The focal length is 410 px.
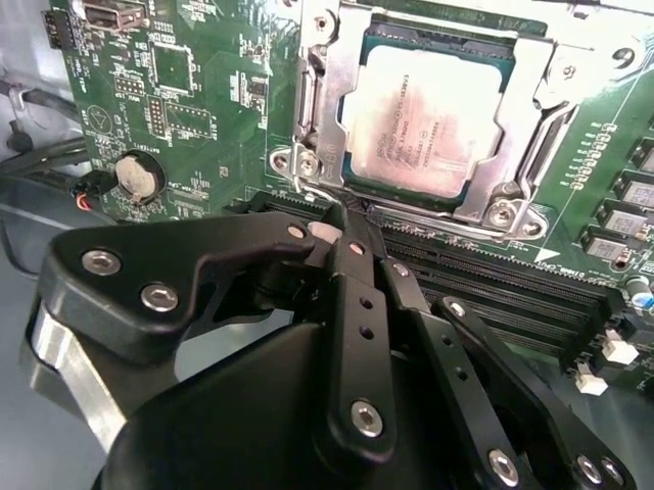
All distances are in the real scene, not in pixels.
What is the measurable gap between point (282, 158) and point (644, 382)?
0.17 metres

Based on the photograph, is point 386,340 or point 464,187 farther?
point 464,187

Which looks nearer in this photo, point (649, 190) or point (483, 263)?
point (649, 190)

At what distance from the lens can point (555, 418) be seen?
0.09 meters

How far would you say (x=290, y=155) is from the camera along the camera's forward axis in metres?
0.15

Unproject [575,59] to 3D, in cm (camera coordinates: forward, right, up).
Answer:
(10.6, 6.7, 4.9)

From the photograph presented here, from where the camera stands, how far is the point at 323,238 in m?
0.12

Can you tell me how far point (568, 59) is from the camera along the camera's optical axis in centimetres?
10.7

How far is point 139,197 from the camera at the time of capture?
182mm

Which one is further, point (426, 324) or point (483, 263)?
point (483, 263)

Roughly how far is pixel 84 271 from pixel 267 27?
99 mm

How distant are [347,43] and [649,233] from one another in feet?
0.37

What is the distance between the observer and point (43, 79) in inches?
7.39

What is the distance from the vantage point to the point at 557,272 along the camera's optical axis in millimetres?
147

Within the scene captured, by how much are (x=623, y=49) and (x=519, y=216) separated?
0.05 meters

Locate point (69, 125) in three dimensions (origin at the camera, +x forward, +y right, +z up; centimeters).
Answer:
(20.1, -12.8, 5.9)

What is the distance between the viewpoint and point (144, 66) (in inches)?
5.96

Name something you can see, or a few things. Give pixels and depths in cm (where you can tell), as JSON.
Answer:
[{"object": "motherboard", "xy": [184, 92], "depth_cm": 15.2}, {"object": "thin wire locking lever", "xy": [313, 192]}, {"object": "cpu cover", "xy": [317, 92], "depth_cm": 13.1}]
